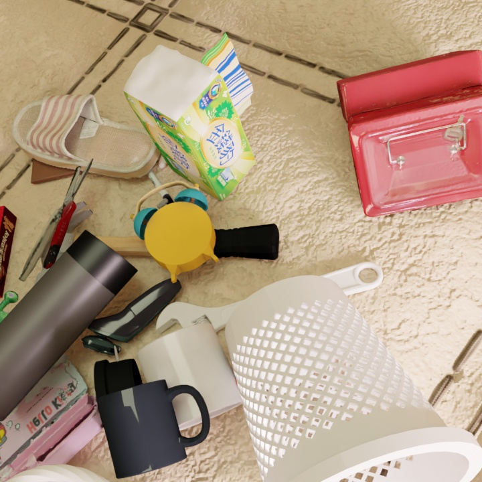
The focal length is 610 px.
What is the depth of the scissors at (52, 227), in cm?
82.7
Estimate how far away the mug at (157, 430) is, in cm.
59.8
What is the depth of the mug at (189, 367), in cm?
67.9
